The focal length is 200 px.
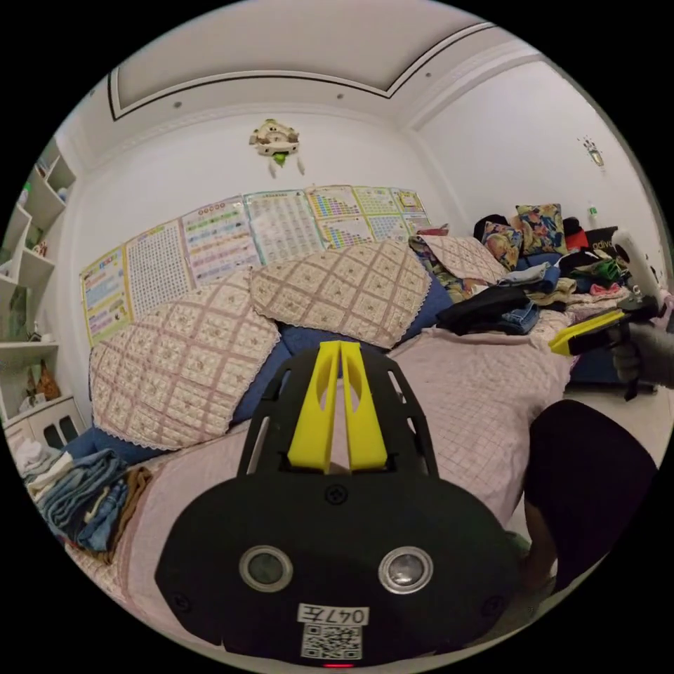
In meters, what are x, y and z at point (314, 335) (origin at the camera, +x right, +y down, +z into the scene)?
(-0.102, -0.027, 0.852)

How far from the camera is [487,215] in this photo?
1682 millimetres

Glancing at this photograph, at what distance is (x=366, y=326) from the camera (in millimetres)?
893

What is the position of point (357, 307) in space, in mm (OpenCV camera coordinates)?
(91, -161, 919)

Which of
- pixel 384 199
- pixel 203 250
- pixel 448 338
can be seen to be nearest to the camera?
pixel 448 338

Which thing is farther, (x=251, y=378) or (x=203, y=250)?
(x=203, y=250)

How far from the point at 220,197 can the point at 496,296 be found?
1895mm

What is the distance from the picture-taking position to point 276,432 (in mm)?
68

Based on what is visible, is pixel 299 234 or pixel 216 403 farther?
pixel 299 234

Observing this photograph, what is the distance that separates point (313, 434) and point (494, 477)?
0.32 meters

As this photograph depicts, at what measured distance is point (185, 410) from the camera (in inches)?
22.56

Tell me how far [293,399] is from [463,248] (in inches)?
73.86

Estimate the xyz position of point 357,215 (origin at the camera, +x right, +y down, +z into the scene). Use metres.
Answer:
(0.164, -1.116, 1.544)

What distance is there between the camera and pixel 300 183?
4.508 ft

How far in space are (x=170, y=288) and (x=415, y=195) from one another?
102.50 inches

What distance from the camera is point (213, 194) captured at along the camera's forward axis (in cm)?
111.0

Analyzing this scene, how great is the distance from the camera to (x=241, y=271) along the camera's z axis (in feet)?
3.00

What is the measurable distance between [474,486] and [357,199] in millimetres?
2055

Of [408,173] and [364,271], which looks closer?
[364,271]

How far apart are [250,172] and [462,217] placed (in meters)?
2.44

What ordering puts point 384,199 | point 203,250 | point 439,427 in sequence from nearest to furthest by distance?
point 439,427
point 203,250
point 384,199

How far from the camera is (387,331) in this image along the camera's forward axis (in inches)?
36.23

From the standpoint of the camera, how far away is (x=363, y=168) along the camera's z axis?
161.0 centimetres
